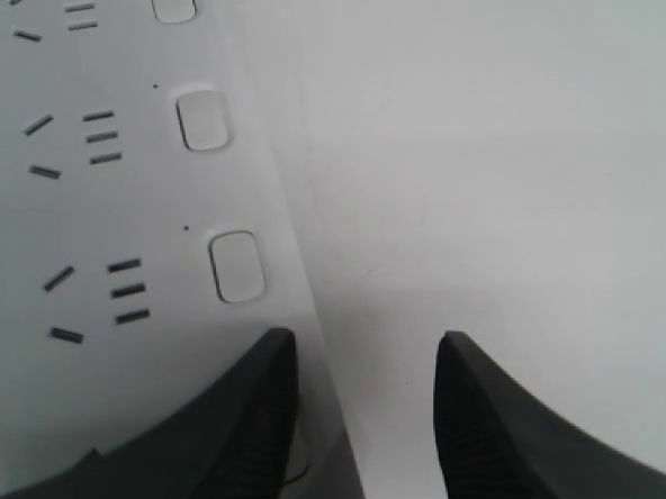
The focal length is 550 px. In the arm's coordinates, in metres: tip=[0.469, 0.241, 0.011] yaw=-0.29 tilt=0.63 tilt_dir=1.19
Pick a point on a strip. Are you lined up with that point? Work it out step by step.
Strip: pixel (63, 275)
Spot straight below the gripper: (356, 400)
Gap right in the picture ≈ -0.066 m
Gap up in the picture ≈ 0.025 m
Picture right, in the arm's axes = (cos(yaw), sin(yaw)) = (cos(-0.29), sin(-0.29)) = (0.958, -0.286)
Picture up, in the arm's axes = (-sin(yaw), cos(yaw)) = (0.286, 0.958)
Move = gap right × picture right + gap up × picture up = -0.066 × (0.958, -0.286) + 0.025 × (0.286, 0.958) = (-0.056, 0.043) m
Goal = tip + move = (0.469, 0.241) + (-0.056, 0.043) = (0.413, 0.284) m
Distance to move = √((-0.056)² + 0.043²) = 0.071 m
Lined up (within 0.02 m)? 0.071 ≥ 0.02, so no
